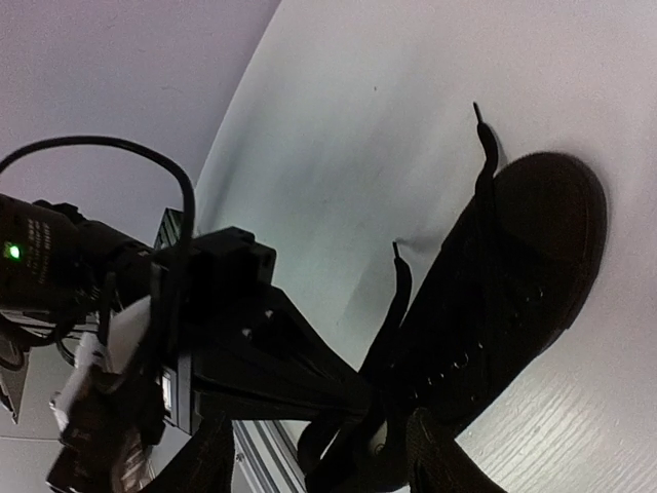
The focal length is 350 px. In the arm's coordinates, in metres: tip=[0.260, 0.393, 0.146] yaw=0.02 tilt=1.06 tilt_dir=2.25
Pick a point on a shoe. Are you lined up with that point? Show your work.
Shoe: at (509, 279)
Spot straight below the gripper: (472, 386)
Offset right in the image: about 0.026 m
Offset up in the image: about 0.050 m
Image right, in the arm's axes = (cos(yaw), sin(yaw)) = (cos(0.02), sin(0.02)) = (1.000, 0.020)
Image up, in the arm's axes = (-sin(yaw), cos(yaw)) = (-0.020, 1.000)
Move = offset right * image right + offset up * image up = 0.026 * (1.000, 0.020) + 0.050 * (-0.020, 1.000) = (0.025, 0.051) m
Target = tip + move = (0.260, 0.393) + (0.025, 0.051) = (0.285, 0.444) m
Length of the move = sqrt(0.025^2 + 0.051^2) = 0.057 m
Lined up (within 0.02 m)? 0.057 >= 0.02, so no
